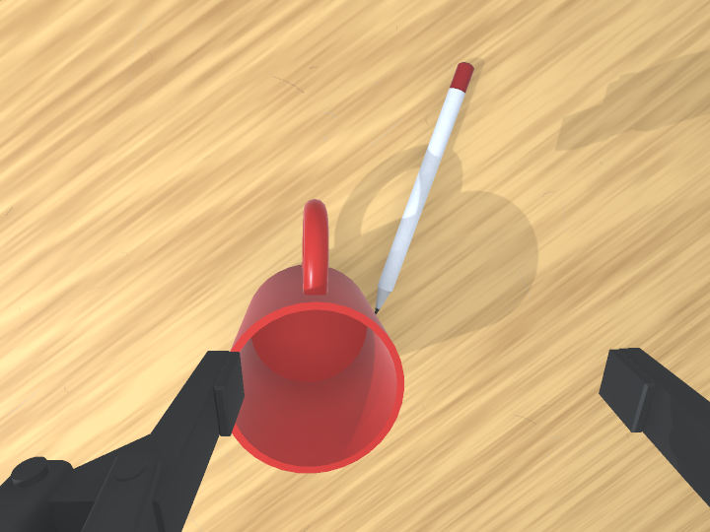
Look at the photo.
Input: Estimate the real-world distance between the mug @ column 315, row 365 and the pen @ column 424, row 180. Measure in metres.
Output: 0.118 metres
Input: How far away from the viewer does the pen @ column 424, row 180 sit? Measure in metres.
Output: 0.230 metres
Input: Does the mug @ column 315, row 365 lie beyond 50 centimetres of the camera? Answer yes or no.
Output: no
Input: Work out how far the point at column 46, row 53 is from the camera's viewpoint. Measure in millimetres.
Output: 205 millimetres
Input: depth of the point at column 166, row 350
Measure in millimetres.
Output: 237 millimetres
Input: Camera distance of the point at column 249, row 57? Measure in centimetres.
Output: 21.6 centimetres
